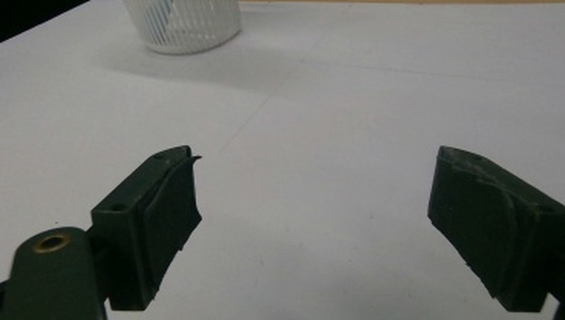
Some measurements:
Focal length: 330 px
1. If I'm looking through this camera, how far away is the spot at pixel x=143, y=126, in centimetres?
27.8 centimetres
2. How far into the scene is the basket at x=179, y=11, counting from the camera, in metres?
0.332 metres
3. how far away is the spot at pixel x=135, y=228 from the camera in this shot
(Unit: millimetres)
68 millimetres
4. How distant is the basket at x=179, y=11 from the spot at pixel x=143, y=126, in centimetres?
13.3 centimetres
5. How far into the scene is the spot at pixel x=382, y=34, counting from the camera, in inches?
13.0 inches
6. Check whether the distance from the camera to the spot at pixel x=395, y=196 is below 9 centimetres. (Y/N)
N
